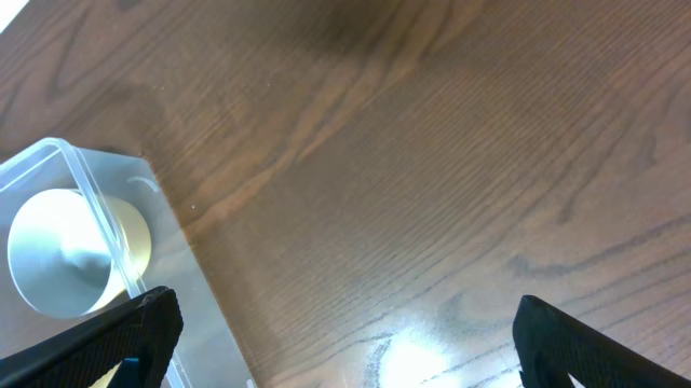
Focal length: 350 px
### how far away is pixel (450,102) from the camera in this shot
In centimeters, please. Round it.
It's roughly 30 cm from the lens.

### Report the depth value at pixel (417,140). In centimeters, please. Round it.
Close to 31 cm.

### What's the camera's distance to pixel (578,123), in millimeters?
Around 278 mm.

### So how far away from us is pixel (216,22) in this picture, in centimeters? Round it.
I'd say 35 cm.

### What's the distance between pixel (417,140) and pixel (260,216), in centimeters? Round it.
Around 17 cm, point to point.

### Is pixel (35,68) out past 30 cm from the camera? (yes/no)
yes

